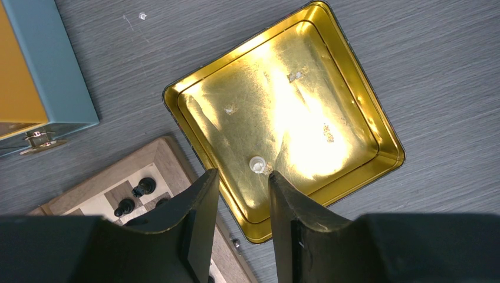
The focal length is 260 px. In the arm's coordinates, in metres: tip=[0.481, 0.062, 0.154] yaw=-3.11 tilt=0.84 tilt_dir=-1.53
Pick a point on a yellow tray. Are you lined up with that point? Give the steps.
Yellow tray: at (278, 103)
Going straight down, the gripper lands at: (244, 156)
Gap right in the image: about 0.037 m
Gap up in the image: about 0.058 m
Image right, in the arm's axes = (cos(yaw), sin(yaw)) = (cos(-3.11), sin(-3.11)) = (-1.000, -0.032)
Image up, in the arm's axes = (-sin(yaw), cos(yaw)) = (0.032, -1.000)
Move = gap right * image right + gap up * image up = 0.037 * (-1.000, -0.032) + 0.058 * (0.032, -1.000) = (-0.035, -0.059) m
New position = tip + move = (0.481, 0.062) + (-0.035, -0.059) = (0.446, 0.003) m
Length of the move = sqrt((-0.035)^2 + (-0.059)^2) = 0.069 m
Lined up (within 0.02 m)? 0.069 >= 0.02, so no
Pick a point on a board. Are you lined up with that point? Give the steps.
Board: at (92, 198)
Going straight down, the gripper lands at: (244, 156)
Gap right in the image: about -0.158 m
Gap up in the image: about -0.042 m
Image right, in the arm's axes = (cos(yaw), sin(yaw)) = (cos(-3.11), sin(-3.11)) = (-1.000, -0.032)
Image up, in the arm's axes = (-sin(yaw), cos(yaw)) = (0.032, -1.000)
Move = gap right * image right + gap up * image up = -0.158 * (-1.000, -0.032) + (-0.042) * (0.032, -1.000) = (0.157, 0.047) m
New position = tip + move = (0.481, 0.062) + (0.157, 0.047) = (0.638, 0.109) m
Length of the move = sqrt(0.157^2 + 0.047^2) = 0.164 m
Lined up (within 0.02 m)? 0.164 >= 0.02, so no
